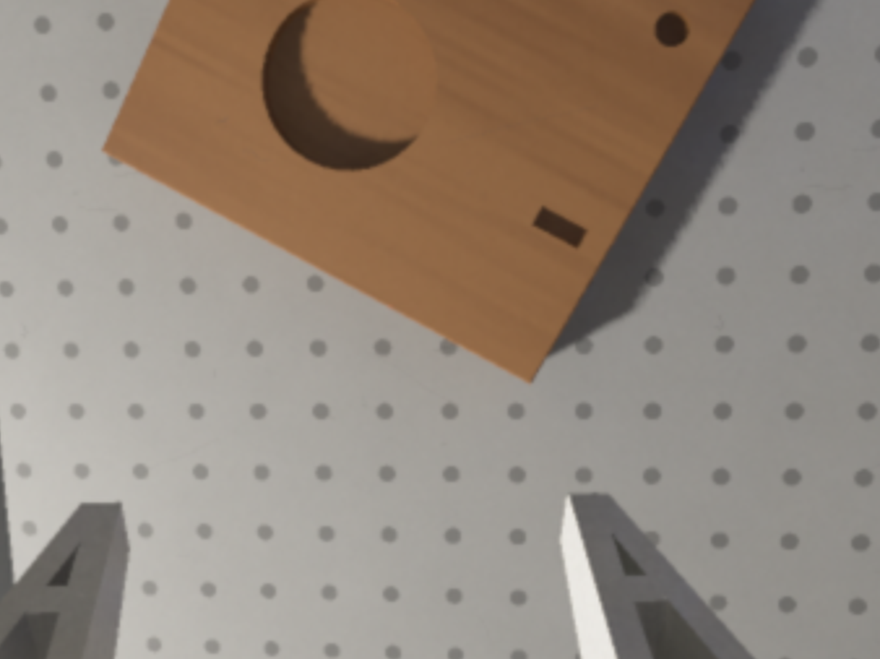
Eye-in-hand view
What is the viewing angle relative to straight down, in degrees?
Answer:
11°.
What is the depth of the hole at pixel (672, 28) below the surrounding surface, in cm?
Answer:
0.6cm.
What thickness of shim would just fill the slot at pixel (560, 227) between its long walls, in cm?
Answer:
0.4cm.
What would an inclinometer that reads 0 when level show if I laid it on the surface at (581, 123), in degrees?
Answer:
0°.
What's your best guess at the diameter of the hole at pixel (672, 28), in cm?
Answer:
0.7cm.
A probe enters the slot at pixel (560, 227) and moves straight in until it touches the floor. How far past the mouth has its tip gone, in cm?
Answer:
0.4cm.
